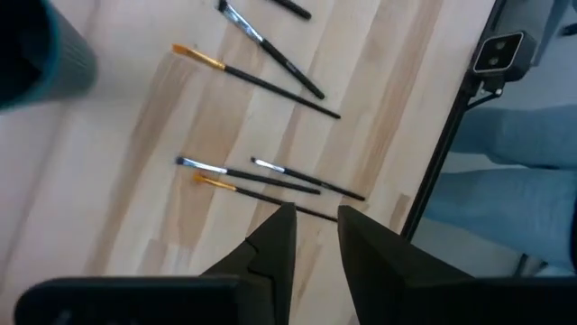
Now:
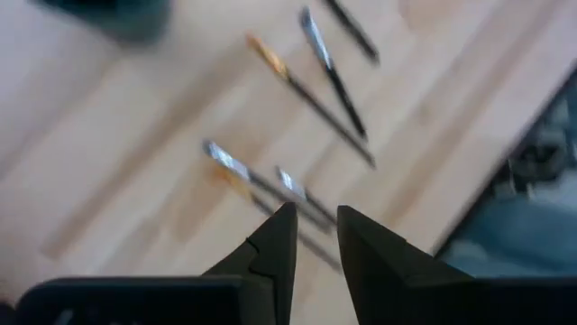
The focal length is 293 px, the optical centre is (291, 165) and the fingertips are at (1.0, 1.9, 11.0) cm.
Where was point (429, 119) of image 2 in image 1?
[382, 54]
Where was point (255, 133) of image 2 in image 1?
[219, 131]
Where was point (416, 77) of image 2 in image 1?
[353, 18]
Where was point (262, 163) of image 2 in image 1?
[235, 156]
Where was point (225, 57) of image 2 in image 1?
[162, 73]
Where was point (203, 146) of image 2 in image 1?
[177, 161]
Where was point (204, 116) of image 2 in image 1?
[166, 133]
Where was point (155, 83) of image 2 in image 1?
[110, 122]
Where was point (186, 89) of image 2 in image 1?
[140, 117]
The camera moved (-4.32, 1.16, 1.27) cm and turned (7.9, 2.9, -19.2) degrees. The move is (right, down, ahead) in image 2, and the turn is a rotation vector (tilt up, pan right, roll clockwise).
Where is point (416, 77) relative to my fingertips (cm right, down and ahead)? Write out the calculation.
In image 1: (353, 18)
Lens distortion: small
Without the rotation = (353, 18) rotated by (-7.9, -2.9, 19.2) degrees = (371, 90)
Disparity in x = 371 - 416 = -45 px
Pixels from centre = 371 - 291 = 80 px
Depth = (focal length · move right - pixels from centre · move ahead) / disparity = (293 · (-4.32) - 80 · 1.27) / (-45) = (-1265.76 - 101.6) / (-45) = -1367.36 / (-45) = 30.4 cm
Right of the camera = (x - centre x) · depth / focal length = (416 - 291) · 30.4 / 293 = 13.0 cm
Down from the camera = (y - centre y) · depth / focal length = (77 - 165) · 30.4 / 293 = -9.1 cm
From the fingertips = (right, down, depth) - fingertips = (13.0, -9.1, 30.4) - (1.0, 1.9, 11.0) = (12.0, -11.0, 19.4) cm
Is that point where the fingertips would close? no
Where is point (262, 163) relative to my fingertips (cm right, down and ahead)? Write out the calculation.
In image 1: (235, 156)
Lens distortion: small
Without the rotation = (235, 156) rotated by (-7.9, -2.9, 19.2) degrees = (219, 175)
Disparity in x = 219 - 262 = -43 px
Pixels from centre = 219 - 291 = -72 px
Depth = (focal length · move right - pixels from centre · move ahead) / disparity = (293 · (-4.32) - (-72) · 1.27) / (-43) = (-1265.76 - (-91.44)) / (-43) = -1174.32 / (-43) = 27.3 cm
Right of the camera = (x - centre x) · depth / focal length = (262 - 291) · 27.3 / 293 = -2.7 cm
Down from the camera = (y - centre y) · depth / focal length = (163 - 165) · 27.3 / 293 = -0.2 cm
From the fingertips = (right, down, depth) - fingertips = (-2.7, -0.2, 27.3) - (1.0, 1.9, 11.0) = (-3.7, -2.1, 16.3) cm
Is that point where the fingertips would close? no
